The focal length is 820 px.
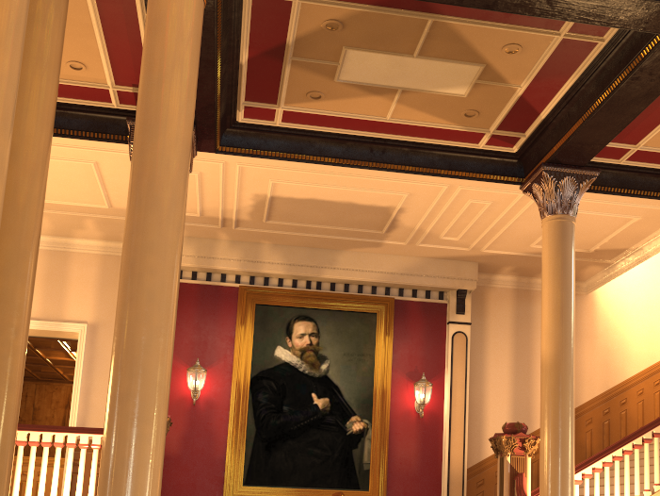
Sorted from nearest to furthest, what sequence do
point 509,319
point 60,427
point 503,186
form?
point 60,427 < point 503,186 < point 509,319

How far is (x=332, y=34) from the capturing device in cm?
741

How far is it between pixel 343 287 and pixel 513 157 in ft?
15.7

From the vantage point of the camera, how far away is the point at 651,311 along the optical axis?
564 inches

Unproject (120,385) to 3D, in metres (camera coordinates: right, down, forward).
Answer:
(-1.18, 0.77, 4.61)

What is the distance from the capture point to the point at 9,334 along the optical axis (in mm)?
4636

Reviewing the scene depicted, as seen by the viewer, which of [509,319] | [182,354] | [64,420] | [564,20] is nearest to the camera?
[564,20]

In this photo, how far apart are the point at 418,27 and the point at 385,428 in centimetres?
724

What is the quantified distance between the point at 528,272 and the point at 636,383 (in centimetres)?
275

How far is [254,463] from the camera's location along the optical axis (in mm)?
12359

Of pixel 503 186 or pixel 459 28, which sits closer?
pixel 459 28

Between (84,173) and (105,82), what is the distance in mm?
2701

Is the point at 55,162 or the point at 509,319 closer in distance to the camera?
the point at 55,162

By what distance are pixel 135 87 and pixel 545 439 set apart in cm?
546

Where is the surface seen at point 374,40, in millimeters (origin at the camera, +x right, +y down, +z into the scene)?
(367, -1773, 7459)

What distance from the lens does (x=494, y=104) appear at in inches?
330

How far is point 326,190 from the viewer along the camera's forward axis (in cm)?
1097

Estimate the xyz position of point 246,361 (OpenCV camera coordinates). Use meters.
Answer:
(-1.29, 1.78, 12.81)

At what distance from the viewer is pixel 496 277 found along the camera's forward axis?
14.1 metres

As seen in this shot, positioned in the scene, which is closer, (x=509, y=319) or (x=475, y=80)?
(x=475, y=80)

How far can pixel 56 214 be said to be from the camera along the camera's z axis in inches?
484

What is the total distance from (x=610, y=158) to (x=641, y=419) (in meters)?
6.21

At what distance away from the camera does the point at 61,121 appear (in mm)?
8877
